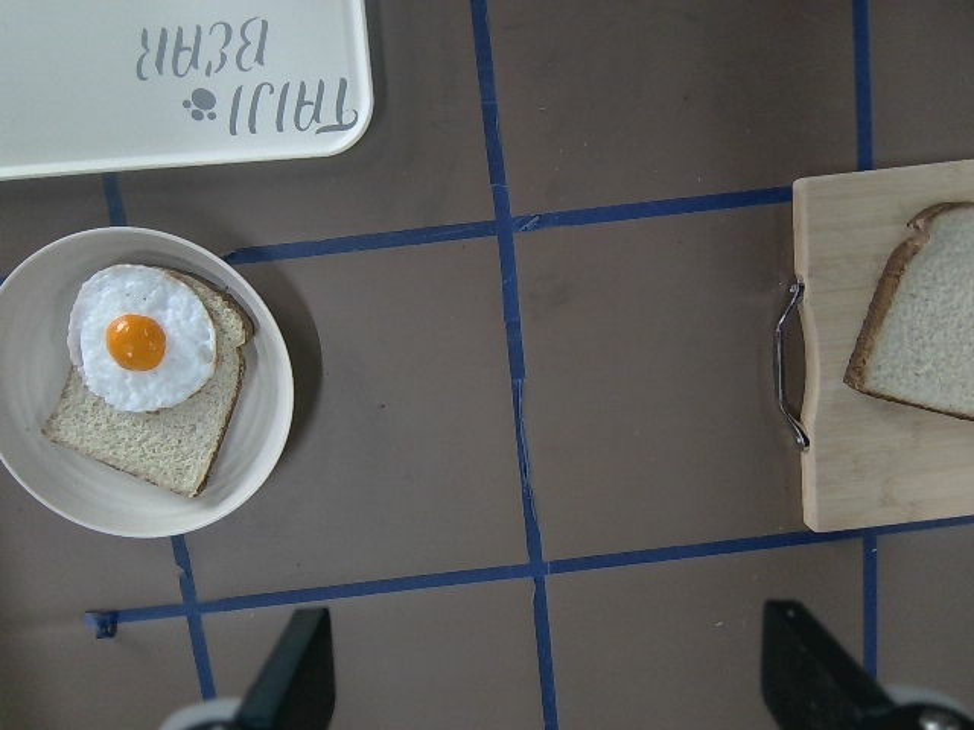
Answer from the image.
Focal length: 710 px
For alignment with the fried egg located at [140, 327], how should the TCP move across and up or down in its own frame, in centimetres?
Left 22.7 cm, up 5.0 cm
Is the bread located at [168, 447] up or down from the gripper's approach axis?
Down
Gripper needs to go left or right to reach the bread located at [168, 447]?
Left
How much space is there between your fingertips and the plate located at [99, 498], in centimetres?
About 40.9 cm
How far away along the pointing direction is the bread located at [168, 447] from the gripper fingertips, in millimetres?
About 295 mm
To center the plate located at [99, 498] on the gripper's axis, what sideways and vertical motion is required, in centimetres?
Left 27.1 cm, down 6.4 cm
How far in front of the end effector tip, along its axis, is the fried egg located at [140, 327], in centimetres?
About 28.0 cm
